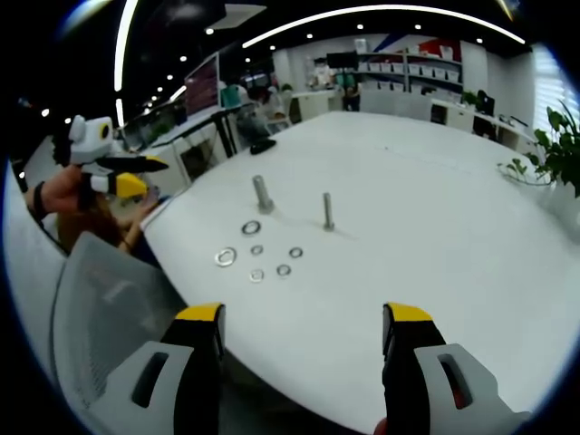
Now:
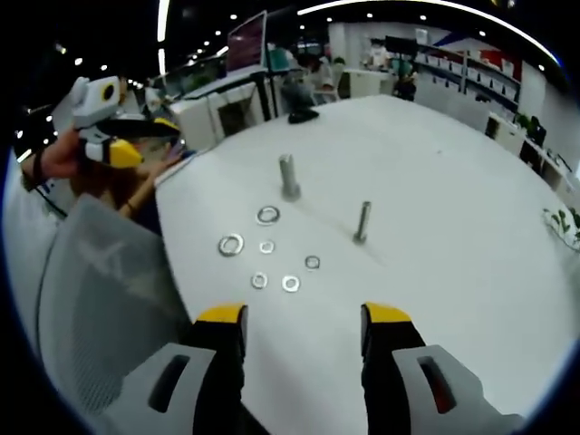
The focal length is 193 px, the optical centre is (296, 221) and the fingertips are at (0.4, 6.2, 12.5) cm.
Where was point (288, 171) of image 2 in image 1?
[261, 189]
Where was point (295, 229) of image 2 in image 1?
[276, 233]
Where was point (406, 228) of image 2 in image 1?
[366, 211]
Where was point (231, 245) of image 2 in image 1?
[225, 257]
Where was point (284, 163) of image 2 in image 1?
[256, 182]
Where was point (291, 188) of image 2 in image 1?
[265, 202]
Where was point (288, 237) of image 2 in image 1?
[272, 240]
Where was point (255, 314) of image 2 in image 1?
[254, 306]
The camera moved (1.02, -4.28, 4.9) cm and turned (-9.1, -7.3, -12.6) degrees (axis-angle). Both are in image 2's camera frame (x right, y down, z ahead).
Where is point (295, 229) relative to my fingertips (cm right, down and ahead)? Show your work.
Same point in image 1: (276, 233)
Lens distortion: small
Without the rotation = (276, 233) rotated by (9.1, 7.3, 12.6) degrees = (302, 201)
Parallax in y = 201 - 229 = -28 px
Pixels from centre = 201 - 221 = -20 px
Depth = (focal length · move down - pixels from centre · move ahead) / parallax = (193 · (-4.28) - (-20) · 4.9) / (-28) = (-826.04 - (-98)) / (-28) = -728.04 / (-28) = 26.0 cm
Right of the camera = (x - centre x) · depth / focal length = (295 - 296) · 26.0 / 193 = -0.1 cm
Down from the camera = (y - centre y) · depth / focal length = (229 - 221) · 26.0 / 193 = 1.1 cm
Offset = (right, down, depth) - fingertips = (-0.1, 1.1, 26.0) - (0.4, 6.2, 12.5) = (-0.5, -5.1, 13.5) cm
If I closed now, would that point be between the fingertips? no
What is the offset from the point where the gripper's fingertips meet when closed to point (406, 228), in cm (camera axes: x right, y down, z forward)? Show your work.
Same point in image 1: (366, 211)
Lens distortion: significant, but it mostly cancels in the depth
Without the rotation = (366, 211) rotated by (9.1, 7.3, 12.6) degrees = (401, 198)
Parallax in y = 198 - 228 = -30 px
Pixels from centre = 198 - 221 = -23 px
Depth = (focal length · move down - pixels from centre · move ahead) / parallax = (193 · (-4.28) - (-23) · 4.9) / (-30) = (-826.04 - (-112.7)) / (-30) = -713.34 / (-30) = 23.8 cm
Right of the camera ≈ 15.4 cm
Down from the camera ≈ 1.0 cm
Offset = (right, down, depth) - fingertips = (15.4, 1.0, 23.8) - (0.4, 6.2, 12.5) = (15.0, -5.2, 11.3) cm
If I closed now, would that point be between the fingertips? no
